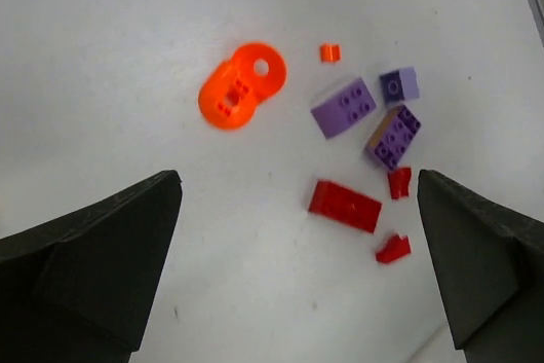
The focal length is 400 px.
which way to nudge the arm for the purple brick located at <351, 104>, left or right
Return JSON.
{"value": "right"}
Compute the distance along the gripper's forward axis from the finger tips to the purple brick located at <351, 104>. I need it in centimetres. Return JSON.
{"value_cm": 16.9}
